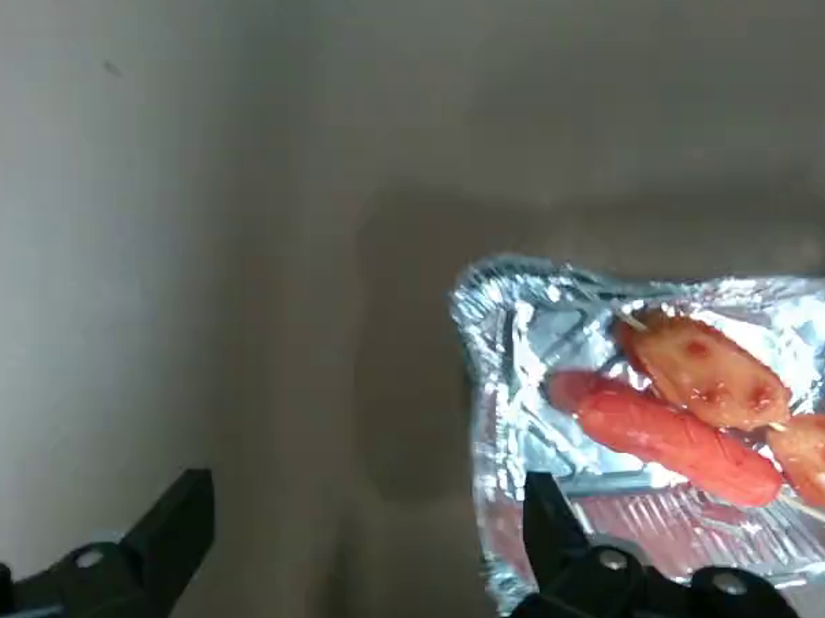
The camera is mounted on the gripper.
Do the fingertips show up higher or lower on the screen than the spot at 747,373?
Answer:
Lower.
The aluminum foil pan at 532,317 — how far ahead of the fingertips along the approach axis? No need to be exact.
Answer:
91 millimetres.
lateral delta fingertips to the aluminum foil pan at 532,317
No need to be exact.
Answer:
Right by 67 millimetres.
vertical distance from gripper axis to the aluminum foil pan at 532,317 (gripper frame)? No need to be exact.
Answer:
Up by 35 millimetres.
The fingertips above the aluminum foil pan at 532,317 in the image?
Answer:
No.
